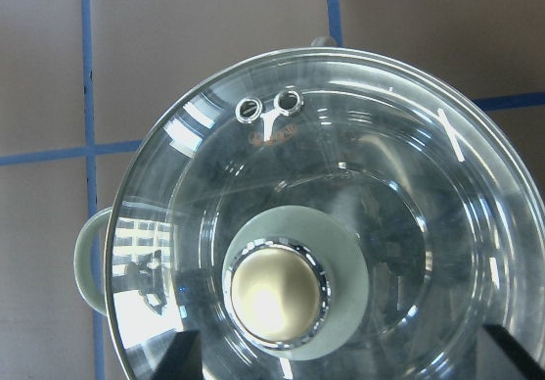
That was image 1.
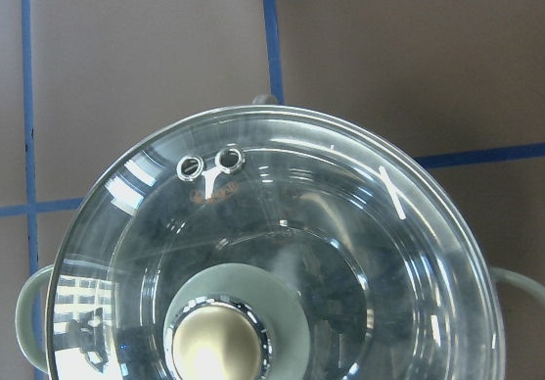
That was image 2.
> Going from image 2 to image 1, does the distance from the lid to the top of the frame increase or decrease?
decrease
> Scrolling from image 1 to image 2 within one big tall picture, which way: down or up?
up
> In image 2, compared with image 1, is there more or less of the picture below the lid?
less
